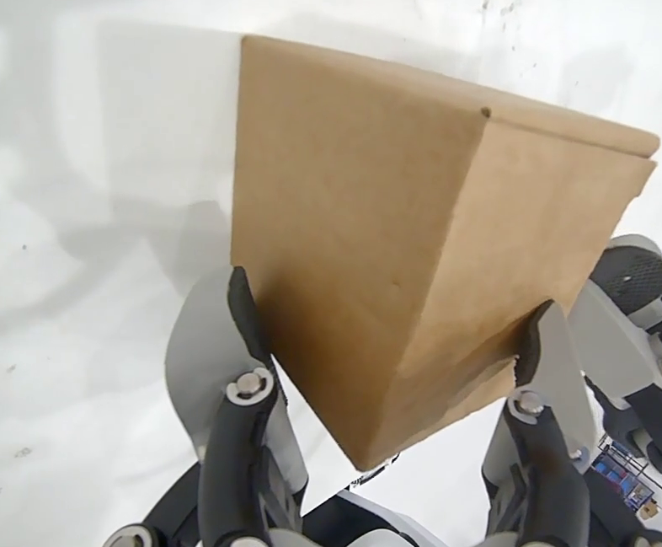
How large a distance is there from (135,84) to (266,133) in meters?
0.032

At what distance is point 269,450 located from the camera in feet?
0.268

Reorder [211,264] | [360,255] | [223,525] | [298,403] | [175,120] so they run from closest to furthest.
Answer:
1. [223,525]
2. [360,255]
3. [175,120]
4. [211,264]
5. [298,403]

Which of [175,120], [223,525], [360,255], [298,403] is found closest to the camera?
[223,525]

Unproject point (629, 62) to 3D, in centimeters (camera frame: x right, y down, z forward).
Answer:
(16.8, -12.1, 21.0)

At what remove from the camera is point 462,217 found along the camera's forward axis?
7.1 centimetres

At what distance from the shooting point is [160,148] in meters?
0.114

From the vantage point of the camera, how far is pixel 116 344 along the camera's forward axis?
134 millimetres

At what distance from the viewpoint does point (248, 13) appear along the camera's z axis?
11.0 centimetres

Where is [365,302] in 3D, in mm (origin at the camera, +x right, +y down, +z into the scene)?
(8, 6, 88)

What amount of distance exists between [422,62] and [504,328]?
0.322 ft

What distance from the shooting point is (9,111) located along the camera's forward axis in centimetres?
9.5

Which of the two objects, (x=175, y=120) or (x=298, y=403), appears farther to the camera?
(x=298, y=403)

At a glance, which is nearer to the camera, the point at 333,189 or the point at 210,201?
the point at 333,189

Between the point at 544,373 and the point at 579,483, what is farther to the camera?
the point at 544,373

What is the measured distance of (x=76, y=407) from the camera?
0.136 meters

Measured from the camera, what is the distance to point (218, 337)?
99mm

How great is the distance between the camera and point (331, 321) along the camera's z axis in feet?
0.325

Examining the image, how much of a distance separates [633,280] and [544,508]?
10.7 cm

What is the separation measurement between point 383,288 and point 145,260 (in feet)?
0.256

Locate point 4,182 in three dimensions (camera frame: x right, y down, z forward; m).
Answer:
(-0.074, -0.021, 0.100)

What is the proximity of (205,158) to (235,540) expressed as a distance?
0.320 ft

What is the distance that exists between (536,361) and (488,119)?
0.204 feet
